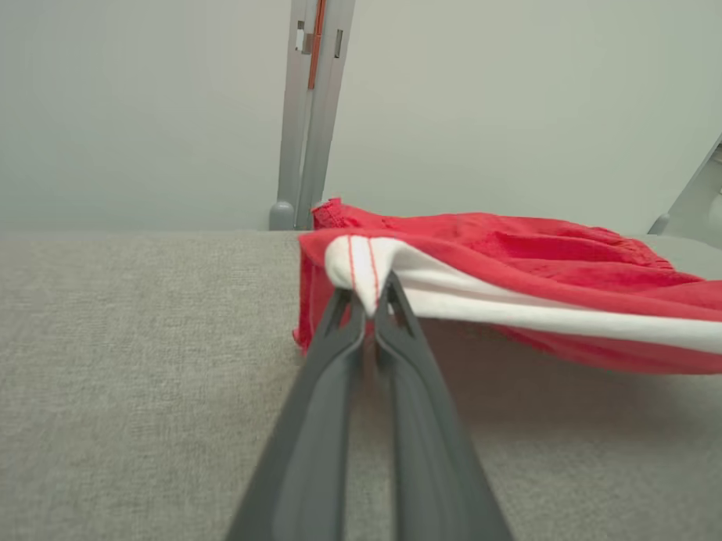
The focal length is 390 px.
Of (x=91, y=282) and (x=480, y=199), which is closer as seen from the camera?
(x=91, y=282)

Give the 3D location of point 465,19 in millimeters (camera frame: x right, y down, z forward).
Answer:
(152, -362, 535)

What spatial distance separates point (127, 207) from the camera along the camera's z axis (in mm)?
553

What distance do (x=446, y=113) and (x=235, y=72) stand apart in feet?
1.083

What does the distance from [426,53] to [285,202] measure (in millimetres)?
312

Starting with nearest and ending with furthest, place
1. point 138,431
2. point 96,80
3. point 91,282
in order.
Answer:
point 138,431, point 91,282, point 96,80

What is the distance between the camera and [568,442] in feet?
0.679

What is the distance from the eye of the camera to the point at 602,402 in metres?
0.235

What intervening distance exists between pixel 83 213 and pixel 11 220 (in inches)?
3.63

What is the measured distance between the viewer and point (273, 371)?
20.6cm

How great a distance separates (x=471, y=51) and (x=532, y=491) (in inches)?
23.18

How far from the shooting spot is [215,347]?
0.211m

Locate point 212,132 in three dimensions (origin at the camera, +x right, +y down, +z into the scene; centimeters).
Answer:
(-20.8, -19.4, 52.6)

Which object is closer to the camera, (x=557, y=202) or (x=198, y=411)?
(x=198, y=411)

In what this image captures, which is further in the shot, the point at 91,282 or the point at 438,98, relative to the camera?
the point at 438,98

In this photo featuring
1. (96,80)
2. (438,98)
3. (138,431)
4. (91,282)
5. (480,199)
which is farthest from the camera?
(480,199)

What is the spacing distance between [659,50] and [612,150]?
191 millimetres

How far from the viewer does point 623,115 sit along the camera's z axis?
73.0cm

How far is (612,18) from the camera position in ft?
1.969

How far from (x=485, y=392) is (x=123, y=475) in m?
0.182

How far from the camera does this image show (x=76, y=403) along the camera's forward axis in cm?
17.0

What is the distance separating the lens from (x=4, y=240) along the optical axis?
254 mm

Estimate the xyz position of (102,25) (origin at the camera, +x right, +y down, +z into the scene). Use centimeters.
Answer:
(-29.8, -28.3, 41.6)
